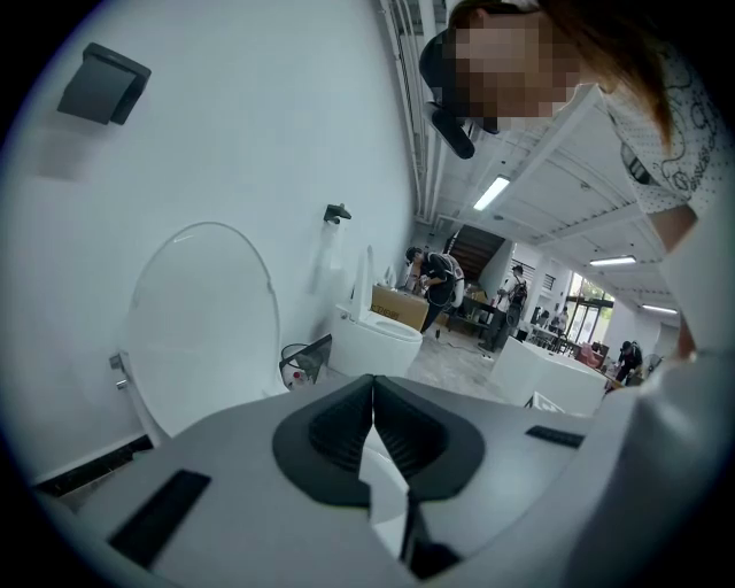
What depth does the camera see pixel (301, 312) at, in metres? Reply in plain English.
Pixel (301, 312) sits 1.086 m from the camera.
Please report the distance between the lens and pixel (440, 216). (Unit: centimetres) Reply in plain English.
The camera is separated from pixel (440, 216) by 389.2 cm.
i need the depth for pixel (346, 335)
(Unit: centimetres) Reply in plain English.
Looking through the camera, pixel (346, 335) is about 118.8 cm away.
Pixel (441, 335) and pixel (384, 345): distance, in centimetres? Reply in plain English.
The estimated distance from pixel (384, 345) to pixel (441, 335) is 236.7 cm.
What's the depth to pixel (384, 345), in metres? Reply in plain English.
Along the camera's viewing axis, pixel (384, 345) is 1.146 m out.
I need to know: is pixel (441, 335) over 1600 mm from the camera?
Yes.
